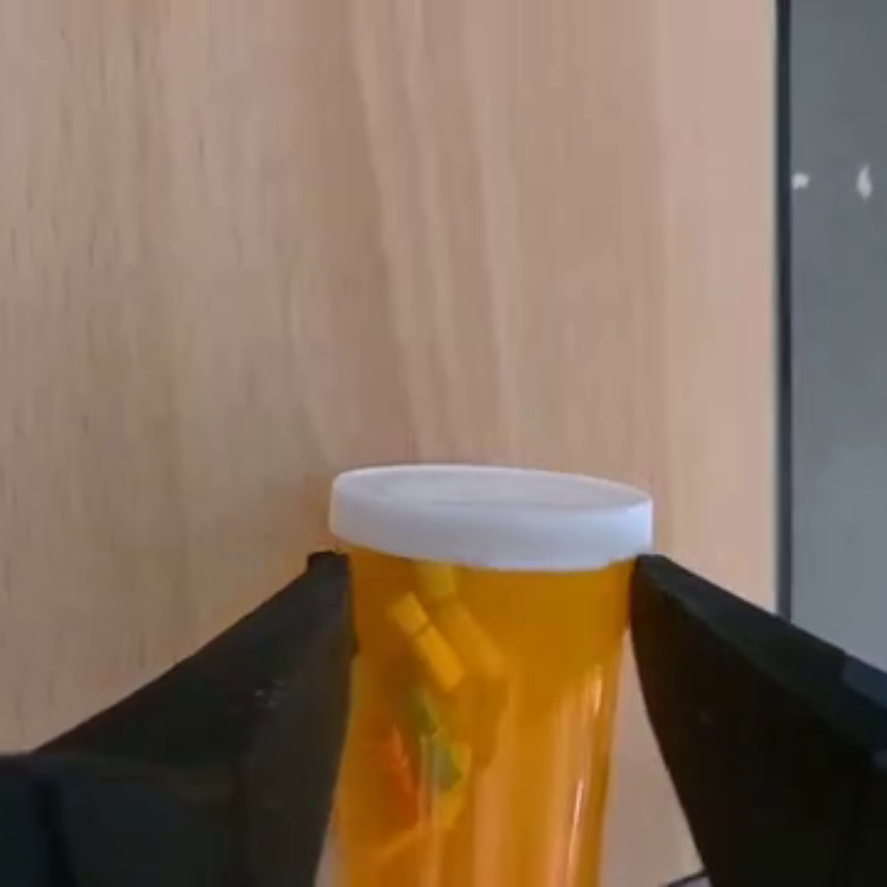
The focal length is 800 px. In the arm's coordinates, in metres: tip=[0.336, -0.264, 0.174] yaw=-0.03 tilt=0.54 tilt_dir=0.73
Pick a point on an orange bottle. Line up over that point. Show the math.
Orange bottle: at (489, 666)
Where the gripper would land: (503, 582)
Gap right in the image ≈ -0.008 m
Gap up in the image ≈ -0.007 m
Image right, in the arm's axes = (cos(yaw), sin(yaw)) = (cos(-0.03), sin(-0.03)) = (1.000, -0.030)
Image up, in the arm's axes = (-sin(yaw), cos(yaw)) = (0.030, 1.000)
Move = gap right × image right + gap up × image up = -0.008 × (1.000, -0.030) + (-0.007) × (0.030, 1.000) = (-0.008, -0.007) m
New position = tip + move = (0.336, -0.264) + (-0.008, -0.007) = (0.328, -0.271) m
Length of the move = √((-0.008)² + (-0.007)²) = 0.011 m
Lined up before the move (within 0.02 m)? 0.011 < 0.02, so yes
